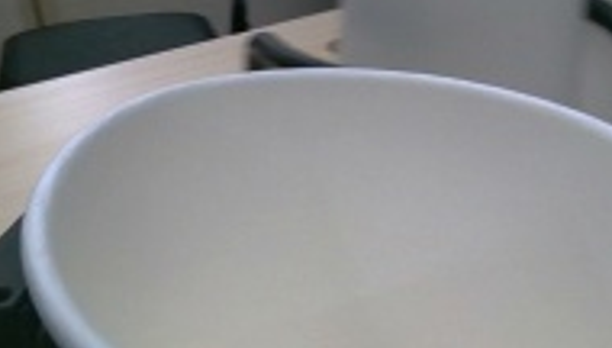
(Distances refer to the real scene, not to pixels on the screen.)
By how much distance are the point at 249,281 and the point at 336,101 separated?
29 mm

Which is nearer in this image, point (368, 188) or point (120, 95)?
point (368, 188)

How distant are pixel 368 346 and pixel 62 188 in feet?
0.187

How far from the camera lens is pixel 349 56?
0.167m

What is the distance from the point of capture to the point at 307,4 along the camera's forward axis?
189.1 cm

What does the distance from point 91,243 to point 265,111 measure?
0.032 m

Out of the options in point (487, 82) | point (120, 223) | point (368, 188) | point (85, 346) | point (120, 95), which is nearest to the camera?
point (85, 346)

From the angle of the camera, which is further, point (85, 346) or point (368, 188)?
point (368, 188)

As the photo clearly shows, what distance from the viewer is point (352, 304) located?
11.0 cm

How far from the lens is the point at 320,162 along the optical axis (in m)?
0.104

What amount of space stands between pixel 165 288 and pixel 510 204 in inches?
1.92

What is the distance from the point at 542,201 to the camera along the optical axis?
9.6cm

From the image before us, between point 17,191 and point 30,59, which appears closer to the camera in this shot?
point 17,191

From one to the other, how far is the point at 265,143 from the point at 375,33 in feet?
0.214

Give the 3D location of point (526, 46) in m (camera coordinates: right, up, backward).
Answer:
(0.047, 0.027, -0.150)

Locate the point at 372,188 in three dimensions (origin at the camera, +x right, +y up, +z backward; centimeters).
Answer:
(1.0, -0.2, -10.6)

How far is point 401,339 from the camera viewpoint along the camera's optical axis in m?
0.110

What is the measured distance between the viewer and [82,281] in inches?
2.99

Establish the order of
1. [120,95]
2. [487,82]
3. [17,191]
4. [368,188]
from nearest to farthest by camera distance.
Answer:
[368,188], [487,82], [17,191], [120,95]

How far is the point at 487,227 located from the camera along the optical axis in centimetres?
10.0

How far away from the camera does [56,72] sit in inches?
45.01

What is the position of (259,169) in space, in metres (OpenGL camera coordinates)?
(-0.007, 0.001, -0.100)

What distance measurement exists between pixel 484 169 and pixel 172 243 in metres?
0.045
